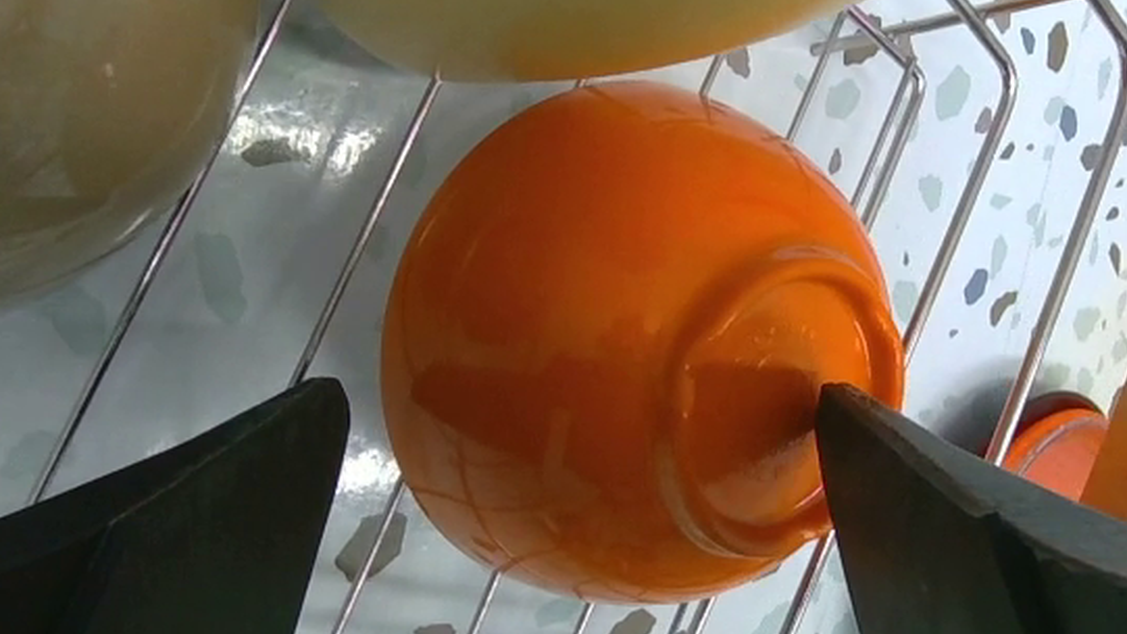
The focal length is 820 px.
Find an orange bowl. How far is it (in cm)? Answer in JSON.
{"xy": [636, 284], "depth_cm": 12.8}
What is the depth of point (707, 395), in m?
0.13
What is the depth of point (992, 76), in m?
0.30
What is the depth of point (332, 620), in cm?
19.3
